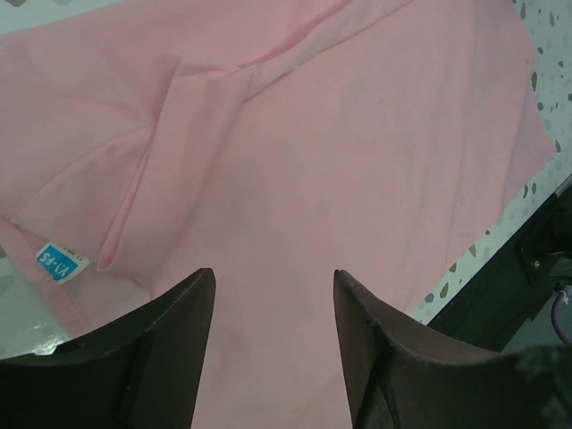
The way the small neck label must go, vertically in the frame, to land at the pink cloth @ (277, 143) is up.
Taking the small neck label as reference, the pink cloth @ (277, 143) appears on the right side in the photo.
